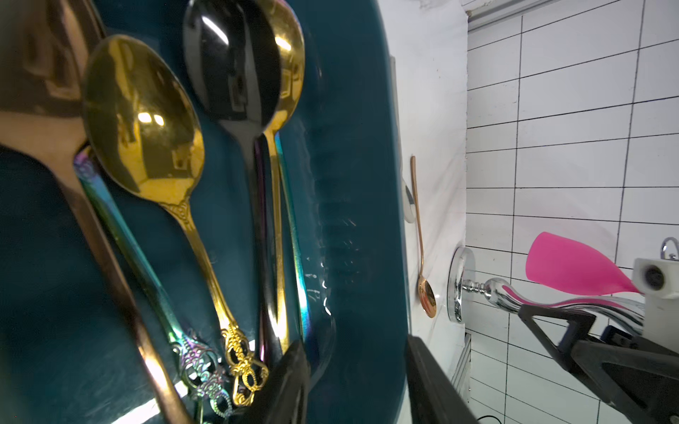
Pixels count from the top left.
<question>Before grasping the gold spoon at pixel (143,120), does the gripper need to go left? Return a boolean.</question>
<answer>true</answer>
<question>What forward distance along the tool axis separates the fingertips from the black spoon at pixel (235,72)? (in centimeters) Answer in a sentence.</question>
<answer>The approach-axis offset between the TCP and the black spoon at pixel (235,72) is 4.6cm.</answer>
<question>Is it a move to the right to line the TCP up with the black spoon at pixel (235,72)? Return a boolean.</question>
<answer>false</answer>
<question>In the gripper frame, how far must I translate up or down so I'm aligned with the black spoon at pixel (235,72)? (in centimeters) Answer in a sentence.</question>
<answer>For the arm to point straight at the black spoon at pixel (235,72), its up/down shift in gripper coordinates is 9.2cm up.</answer>
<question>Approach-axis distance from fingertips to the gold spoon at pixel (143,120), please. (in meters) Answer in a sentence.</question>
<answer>The remaining forward travel before the fingers are even with the gold spoon at pixel (143,120) is 0.018m.</answer>
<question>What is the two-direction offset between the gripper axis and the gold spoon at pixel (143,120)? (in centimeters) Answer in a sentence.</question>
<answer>To center the gold spoon at pixel (143,120) on the tool axis, the gripper moves 6.6cm left and 7.8cm up.</answer>
